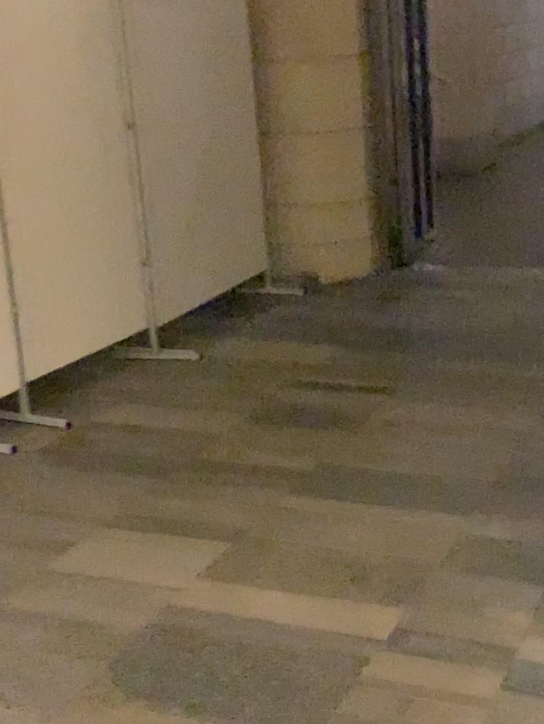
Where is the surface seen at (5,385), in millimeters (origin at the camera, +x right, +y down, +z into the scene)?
(-1015, 85, 4553)

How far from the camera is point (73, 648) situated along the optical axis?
2.89m

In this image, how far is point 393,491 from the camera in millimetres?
3648

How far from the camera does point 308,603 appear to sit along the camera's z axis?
9.91ft

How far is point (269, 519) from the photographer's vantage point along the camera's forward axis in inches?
139

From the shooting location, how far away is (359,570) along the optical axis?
125 inches

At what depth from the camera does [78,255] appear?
4.95 metres

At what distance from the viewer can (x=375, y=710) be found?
2549 mm

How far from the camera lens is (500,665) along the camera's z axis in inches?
105

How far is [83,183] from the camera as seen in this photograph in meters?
4.96
